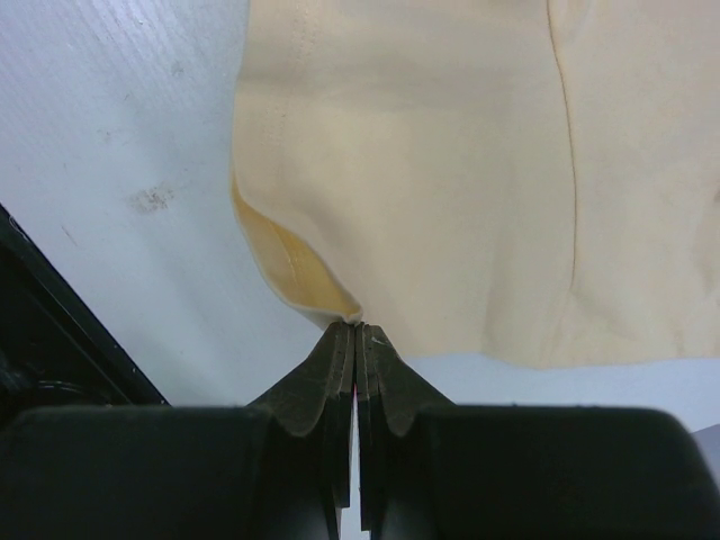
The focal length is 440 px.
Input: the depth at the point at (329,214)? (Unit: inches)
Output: About 8.2 in
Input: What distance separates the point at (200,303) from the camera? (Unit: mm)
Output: About 225 mm
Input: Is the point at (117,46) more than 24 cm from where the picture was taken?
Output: No
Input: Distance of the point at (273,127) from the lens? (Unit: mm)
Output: About 186 mm
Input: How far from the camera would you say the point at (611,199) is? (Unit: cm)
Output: About 22.7 cm
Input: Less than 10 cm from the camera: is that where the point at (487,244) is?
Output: No
